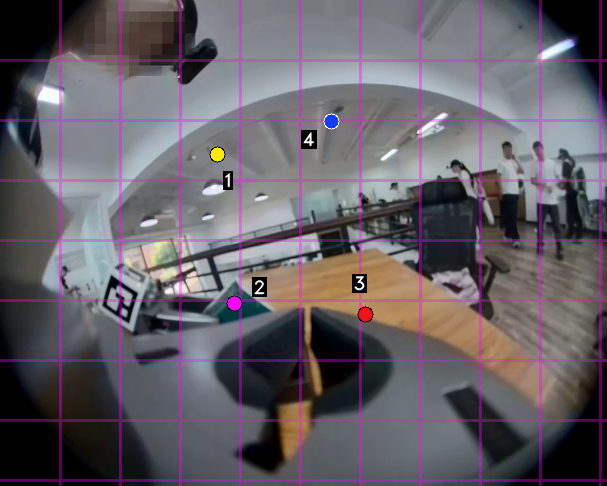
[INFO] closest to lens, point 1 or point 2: Point 2.
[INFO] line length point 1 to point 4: 3.39 m.
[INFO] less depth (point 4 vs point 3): Point 3.
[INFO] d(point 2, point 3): 0.36 m.
